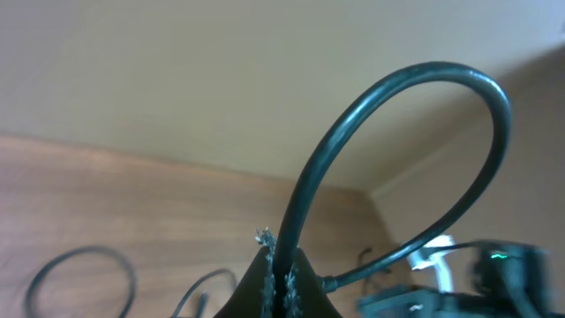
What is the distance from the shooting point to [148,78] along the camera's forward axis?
17.71 inches

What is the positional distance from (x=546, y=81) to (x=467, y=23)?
41.2 cm

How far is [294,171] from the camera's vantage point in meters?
0.830

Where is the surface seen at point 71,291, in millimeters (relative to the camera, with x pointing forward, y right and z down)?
(390, -292, 182)

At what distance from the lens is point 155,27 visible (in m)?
0.391

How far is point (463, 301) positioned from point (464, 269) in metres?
0.608

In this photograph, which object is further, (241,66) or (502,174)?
(502,174)

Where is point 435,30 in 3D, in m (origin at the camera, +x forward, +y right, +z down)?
(0.549, 0.295, -0.250)

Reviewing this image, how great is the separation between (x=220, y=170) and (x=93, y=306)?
37.4cm

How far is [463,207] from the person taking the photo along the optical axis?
148 millimetres

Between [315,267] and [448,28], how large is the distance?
594mm

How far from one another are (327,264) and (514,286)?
45.2 centimetres

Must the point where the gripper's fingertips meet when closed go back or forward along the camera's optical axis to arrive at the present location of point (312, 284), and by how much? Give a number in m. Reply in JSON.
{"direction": "back", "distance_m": 0.028}

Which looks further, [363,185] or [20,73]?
[363,185]

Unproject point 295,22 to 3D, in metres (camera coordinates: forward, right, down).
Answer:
(0.448, 0.019, -0.215)

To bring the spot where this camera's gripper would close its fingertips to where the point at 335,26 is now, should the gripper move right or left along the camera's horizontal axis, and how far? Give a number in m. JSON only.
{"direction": "right", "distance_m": 0.089}

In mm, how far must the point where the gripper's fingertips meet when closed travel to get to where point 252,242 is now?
562

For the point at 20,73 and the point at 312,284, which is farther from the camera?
the point at 20,73

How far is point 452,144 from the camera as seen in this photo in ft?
3.019

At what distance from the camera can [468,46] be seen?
2.010 ft

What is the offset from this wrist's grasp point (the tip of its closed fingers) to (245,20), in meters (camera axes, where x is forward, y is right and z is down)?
(0.326, -0.054, -0.239)

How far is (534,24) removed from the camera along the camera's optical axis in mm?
622

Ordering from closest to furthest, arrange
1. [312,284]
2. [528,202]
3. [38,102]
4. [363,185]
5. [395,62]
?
[312,284]
[38,102]
[395,62]
[528,202]
[363,185]

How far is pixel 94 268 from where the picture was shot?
42.1 cm

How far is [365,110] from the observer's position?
8.4 cm

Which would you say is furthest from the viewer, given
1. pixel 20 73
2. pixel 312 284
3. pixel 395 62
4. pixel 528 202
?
pixel 528 202

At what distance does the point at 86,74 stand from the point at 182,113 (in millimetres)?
158
